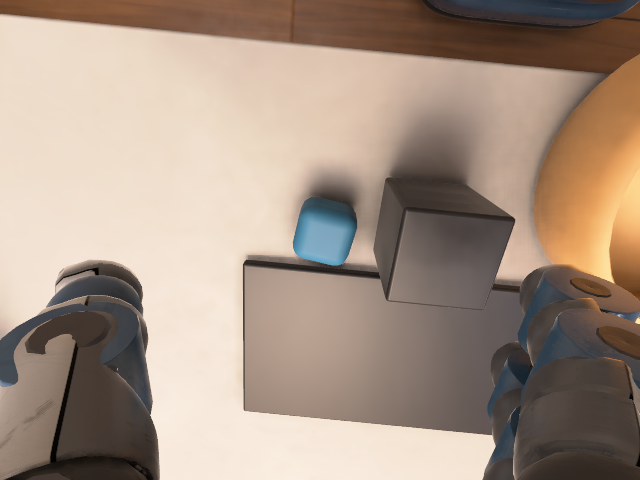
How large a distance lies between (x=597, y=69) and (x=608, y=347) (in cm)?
108.5

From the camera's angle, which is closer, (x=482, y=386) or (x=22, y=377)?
(x=22, y=377)

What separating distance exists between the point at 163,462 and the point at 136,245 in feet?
0.762

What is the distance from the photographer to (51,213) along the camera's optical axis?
0.218 meters

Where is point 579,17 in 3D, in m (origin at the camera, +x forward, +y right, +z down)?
(0.676, 0.530, -0.455)

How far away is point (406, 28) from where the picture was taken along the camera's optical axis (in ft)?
2.634

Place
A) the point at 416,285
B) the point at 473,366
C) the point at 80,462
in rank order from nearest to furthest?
the point at 80,462 < the point at 416,285 < the point at 473,366

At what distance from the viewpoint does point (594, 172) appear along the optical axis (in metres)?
0.153

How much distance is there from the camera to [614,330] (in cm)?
6.7

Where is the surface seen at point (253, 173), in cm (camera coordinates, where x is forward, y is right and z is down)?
(20.2, -4.1, -4.1)

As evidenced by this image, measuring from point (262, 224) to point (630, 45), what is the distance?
108.3cm

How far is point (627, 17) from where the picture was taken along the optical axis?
0.777 m

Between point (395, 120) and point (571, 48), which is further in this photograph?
point (571, 48)

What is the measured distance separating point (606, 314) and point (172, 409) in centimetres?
31.7

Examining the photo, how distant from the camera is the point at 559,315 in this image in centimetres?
7.2

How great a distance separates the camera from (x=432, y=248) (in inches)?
5.98

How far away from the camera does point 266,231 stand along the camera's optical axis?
0.217 meters

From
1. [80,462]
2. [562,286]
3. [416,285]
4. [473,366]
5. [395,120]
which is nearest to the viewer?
[80,462]

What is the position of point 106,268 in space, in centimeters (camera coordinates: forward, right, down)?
(10.1, -6.5, 0.9)

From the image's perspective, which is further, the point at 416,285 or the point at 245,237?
the point at 245,237

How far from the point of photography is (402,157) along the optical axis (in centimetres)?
19.4

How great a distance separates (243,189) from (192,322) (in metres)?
0.114

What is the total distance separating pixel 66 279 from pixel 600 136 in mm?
221
